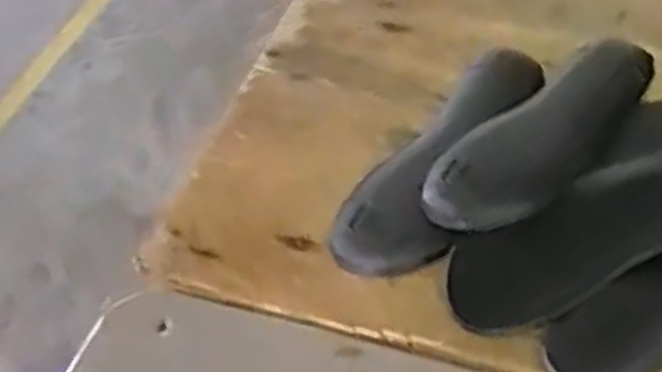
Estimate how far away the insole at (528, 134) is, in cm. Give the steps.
Endpoints: (427, 219), (652, 56)
Actual size ≈ 22.1 cm
Size in pixels = √((652 - 427)² + (219 - 56)²) = 278 px
Focal length ≈ 870 px
Depth = focal length · actual size / size in pixels = 870 · 22.1 / 278 = 69.2 cm
